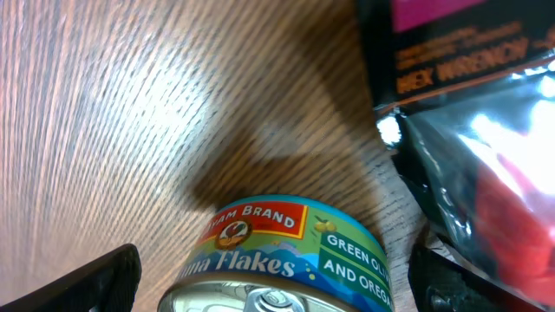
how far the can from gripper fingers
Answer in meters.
0.024

